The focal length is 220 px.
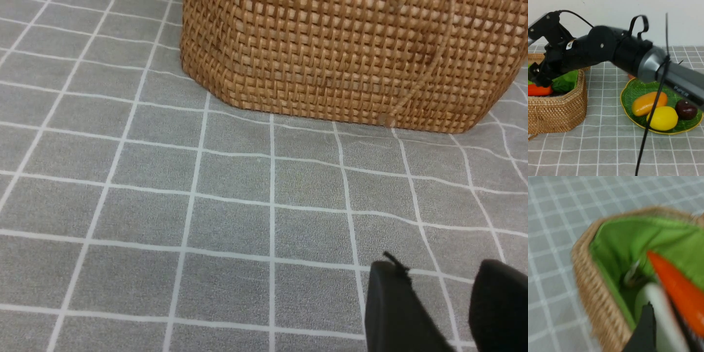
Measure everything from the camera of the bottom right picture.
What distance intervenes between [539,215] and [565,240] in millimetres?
99

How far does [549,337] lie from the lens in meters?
0.32

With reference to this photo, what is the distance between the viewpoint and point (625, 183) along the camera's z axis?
1.956 feet

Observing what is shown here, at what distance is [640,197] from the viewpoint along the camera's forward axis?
0.56 meters

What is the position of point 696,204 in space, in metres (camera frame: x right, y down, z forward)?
(0.201, -0.148, 0.549)

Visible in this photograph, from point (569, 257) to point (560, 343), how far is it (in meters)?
0.16

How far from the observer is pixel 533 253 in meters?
0.43

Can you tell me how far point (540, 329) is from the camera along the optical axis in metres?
0.33

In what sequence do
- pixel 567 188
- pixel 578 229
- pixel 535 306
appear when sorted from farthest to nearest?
pixel 567 188 > pixel 578 229 > pixel 535 306

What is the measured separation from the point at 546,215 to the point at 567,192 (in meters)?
0.10

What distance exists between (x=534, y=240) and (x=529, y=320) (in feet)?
0.56

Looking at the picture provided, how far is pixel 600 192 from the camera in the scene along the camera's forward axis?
1.853 feet

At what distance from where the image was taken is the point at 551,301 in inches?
14.25

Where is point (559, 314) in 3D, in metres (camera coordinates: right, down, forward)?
(-0.086, 0.078, 0.347)

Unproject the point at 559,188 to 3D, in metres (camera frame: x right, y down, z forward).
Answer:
(-0.138, -0.187, 0.565)

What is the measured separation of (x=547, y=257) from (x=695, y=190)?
0.42m

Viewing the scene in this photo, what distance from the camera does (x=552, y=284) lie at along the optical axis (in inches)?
15.06

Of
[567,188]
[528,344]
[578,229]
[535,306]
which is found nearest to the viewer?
[528,344]

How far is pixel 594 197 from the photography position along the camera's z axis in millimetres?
549

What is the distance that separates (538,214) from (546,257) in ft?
0.43

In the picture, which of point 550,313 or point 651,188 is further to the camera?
point 651,188

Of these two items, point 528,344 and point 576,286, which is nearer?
point 528,344
